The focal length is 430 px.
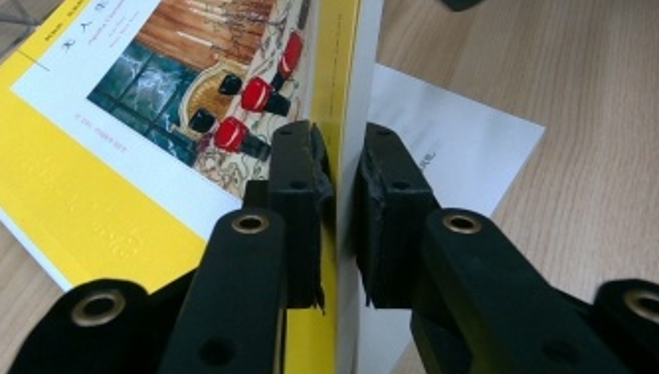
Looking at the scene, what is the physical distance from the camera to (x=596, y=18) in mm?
200

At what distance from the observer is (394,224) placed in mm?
81

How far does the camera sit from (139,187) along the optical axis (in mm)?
171

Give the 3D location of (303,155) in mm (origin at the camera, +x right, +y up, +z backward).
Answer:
(-6, 7, -98)

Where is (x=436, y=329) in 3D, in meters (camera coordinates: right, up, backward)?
(0.019, -0.025, -0.079)

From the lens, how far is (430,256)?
7.5 cm

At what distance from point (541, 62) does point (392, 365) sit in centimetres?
14.2

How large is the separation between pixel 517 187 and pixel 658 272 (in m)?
0.046

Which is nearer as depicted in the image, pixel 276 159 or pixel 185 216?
pixel 276 159

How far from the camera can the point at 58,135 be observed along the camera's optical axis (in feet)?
0.627

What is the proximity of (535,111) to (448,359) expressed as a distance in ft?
0.431

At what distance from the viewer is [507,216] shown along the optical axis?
0.150 meters

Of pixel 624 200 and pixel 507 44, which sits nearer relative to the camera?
pixel 624 200

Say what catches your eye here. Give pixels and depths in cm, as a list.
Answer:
- cover (131, 82): 20.2 cm
- printed page (448, 131): 17.2 cm

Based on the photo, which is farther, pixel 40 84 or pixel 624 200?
pixel 40 84

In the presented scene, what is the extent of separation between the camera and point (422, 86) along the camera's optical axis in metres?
0.188

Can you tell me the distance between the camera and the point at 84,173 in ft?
0.583

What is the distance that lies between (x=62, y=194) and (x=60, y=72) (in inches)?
3.18
